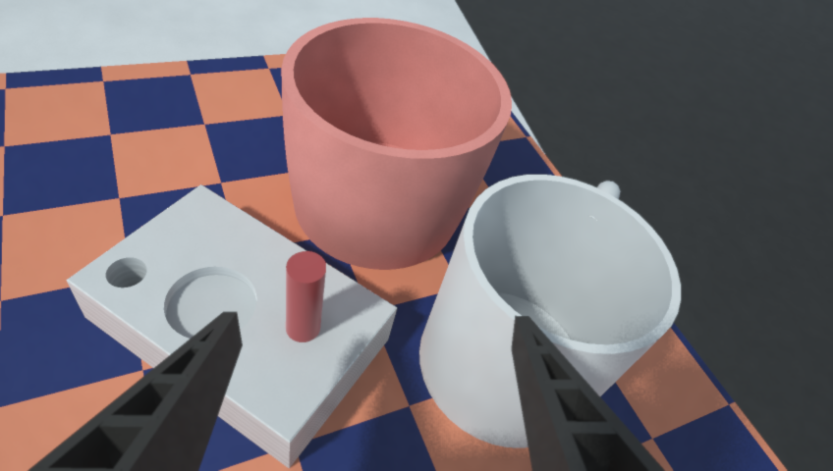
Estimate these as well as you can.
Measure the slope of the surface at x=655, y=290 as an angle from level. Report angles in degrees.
Approximately 90°
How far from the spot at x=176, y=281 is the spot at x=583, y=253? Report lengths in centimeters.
Approximately 16.2 cm
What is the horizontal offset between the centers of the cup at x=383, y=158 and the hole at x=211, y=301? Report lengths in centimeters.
Approximately 10.6 cm
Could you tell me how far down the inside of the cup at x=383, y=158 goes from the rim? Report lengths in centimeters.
Approximately 6.9 cm
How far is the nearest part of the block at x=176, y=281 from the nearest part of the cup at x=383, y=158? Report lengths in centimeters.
Approximately 1.8 cm
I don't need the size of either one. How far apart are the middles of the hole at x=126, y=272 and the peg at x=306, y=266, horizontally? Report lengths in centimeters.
Approximately 7.0 cm
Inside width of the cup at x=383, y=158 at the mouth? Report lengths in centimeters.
Approximately 8.8 cm
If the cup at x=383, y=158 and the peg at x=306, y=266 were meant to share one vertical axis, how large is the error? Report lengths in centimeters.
Approximately 9.7 cm
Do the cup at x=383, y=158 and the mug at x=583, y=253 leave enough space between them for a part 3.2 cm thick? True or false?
False
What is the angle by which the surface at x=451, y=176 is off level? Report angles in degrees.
Approximately 88°
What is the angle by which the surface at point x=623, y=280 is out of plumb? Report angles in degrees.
Approximately 0°
